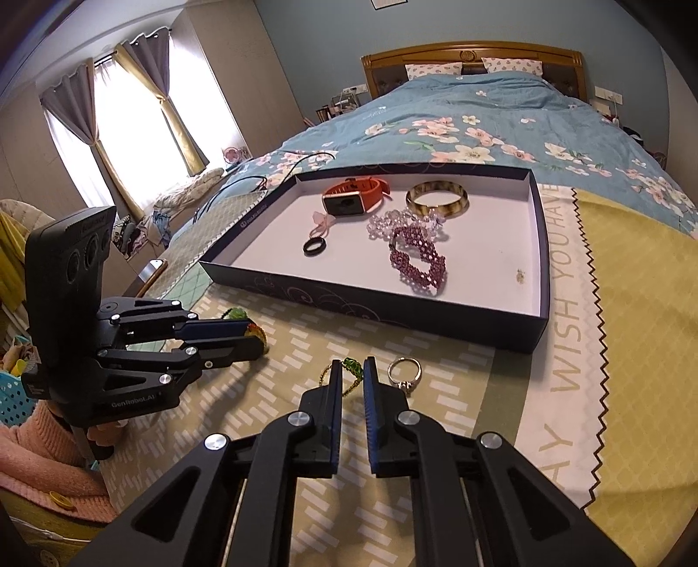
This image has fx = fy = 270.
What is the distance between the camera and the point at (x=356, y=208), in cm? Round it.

about 26 centimeters

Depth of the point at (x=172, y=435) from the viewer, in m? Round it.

about 0.15 meters

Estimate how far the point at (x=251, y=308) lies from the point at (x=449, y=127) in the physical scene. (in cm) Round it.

about 70 centimeters

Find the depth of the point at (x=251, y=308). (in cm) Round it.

about 22 centimeters

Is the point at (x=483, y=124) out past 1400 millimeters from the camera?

no

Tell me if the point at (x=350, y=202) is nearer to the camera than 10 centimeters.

no

